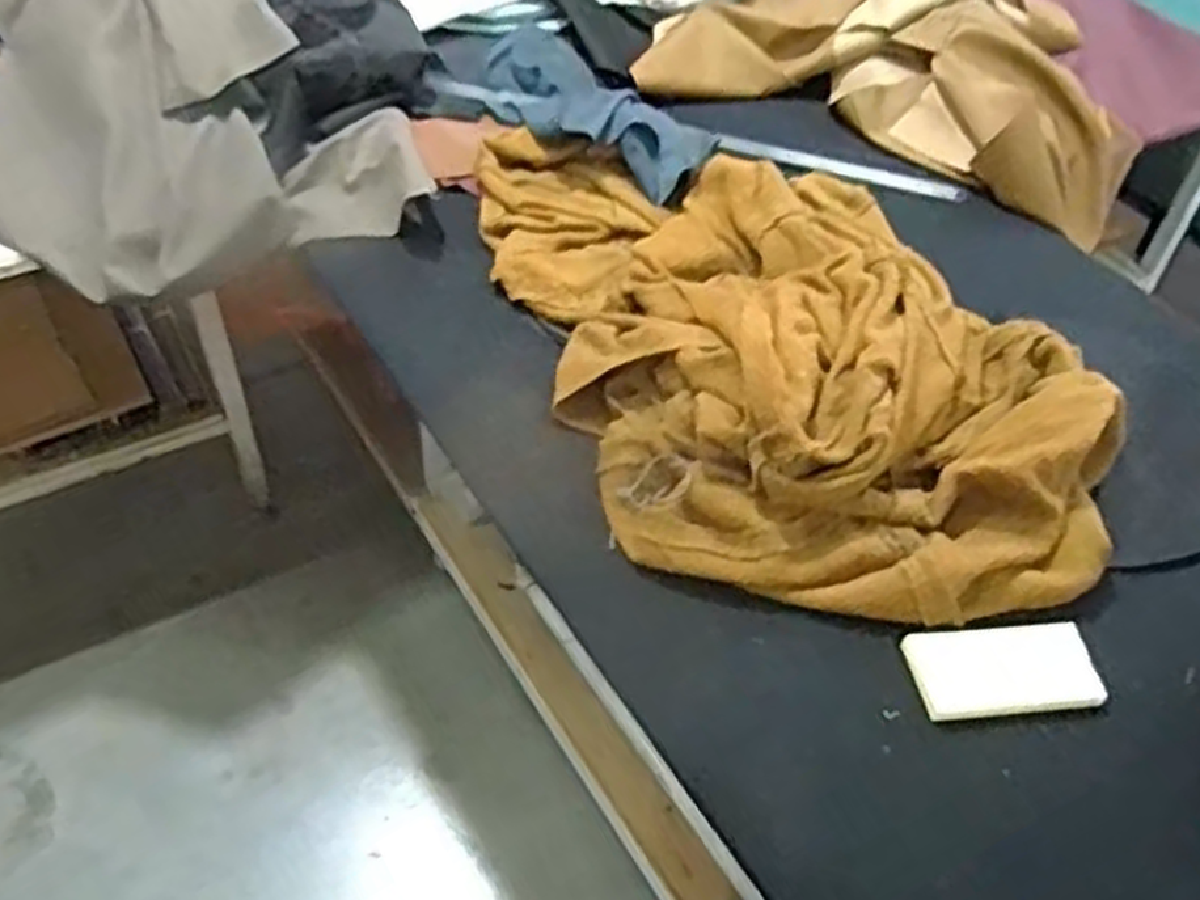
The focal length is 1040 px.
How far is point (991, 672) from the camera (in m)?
1.003
